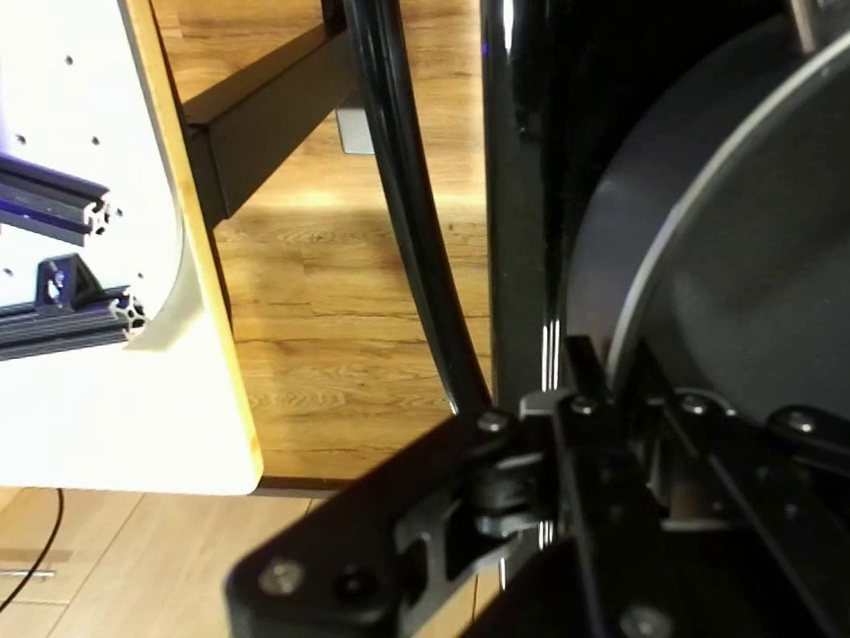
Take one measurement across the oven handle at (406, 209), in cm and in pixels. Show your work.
Physical span ≈ 2.3 cm
Opposite edges: (389, 214), (434, 203)
Span in the image = √((434 − 389)² + (214 − 203)²) = 46 px
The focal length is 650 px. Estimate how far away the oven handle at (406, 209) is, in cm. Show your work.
Depth = focal length × physical span ÷ span in the image = 650 × 2.3 ÷ 46 = 32.5 cm
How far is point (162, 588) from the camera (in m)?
1.338
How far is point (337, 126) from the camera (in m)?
1.141
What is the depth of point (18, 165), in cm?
34.8
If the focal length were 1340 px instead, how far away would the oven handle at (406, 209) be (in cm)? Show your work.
Depth = focal length × physical span ÷ span in the image = 1340 × 2.3 ÷ 46 = 67.0 cm
